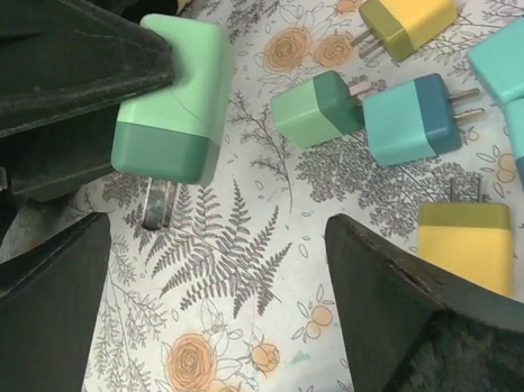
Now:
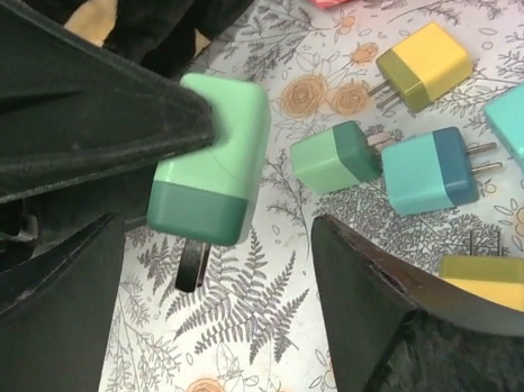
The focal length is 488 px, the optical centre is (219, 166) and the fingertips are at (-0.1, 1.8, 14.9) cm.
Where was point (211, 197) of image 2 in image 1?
[173, 136]
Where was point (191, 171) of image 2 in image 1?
[153, 111]
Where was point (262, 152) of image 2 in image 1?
[224, 92]
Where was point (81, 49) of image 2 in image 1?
out of view
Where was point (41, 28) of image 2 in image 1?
out of view
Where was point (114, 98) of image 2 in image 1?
[74, 39]
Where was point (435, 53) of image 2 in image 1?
out of view
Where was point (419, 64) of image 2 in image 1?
[402, 10]
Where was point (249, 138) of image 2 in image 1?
[210, 77]
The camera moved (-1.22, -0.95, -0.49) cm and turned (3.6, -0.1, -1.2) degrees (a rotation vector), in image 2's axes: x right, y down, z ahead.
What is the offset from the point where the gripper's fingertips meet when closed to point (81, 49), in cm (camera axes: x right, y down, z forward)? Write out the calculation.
Match in image 1: out of view, so can't triangulate
Depth ≈ 13.5 cm
Right of the camera = (x - centre x) × depth / focal length = (81 - 219) × 13.5 / 488 = -3.8 cm
Down from the camera = (y - centre y) × depth / focal length = (49 - 166) × 13.5 / 488 = -3.2 cm
Offset = (right, down, depth) - fingertips = (-3.8, -3.2, 13.5) - (-0.1, 1.8, 14.9) = (-3.7, -5.0, -1.4) cm
If I closed now, would that point be between the fingertips? no
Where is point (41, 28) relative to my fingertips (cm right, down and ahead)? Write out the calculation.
Match in image 1: out of view, so can't triangulate
Depth ≈ 13.8 cm
Right of the camera = (x - centre x) × depth / focal length = (41 - 219) × 13.8 / 488 = -5.0 cm
Down from the camera = (y - centre y) × depth / focal length = (28 - 166) × 13.8 / 488 = -3.9 cm
Offset = (right, down, depth) - fingertips = (-5.0, -3.9, 13.8) - (-0.1, 1.8, 14.9) = (-4.9, -5.7, -1.1) cm
If I closed now, would that point be between the fingertips? no
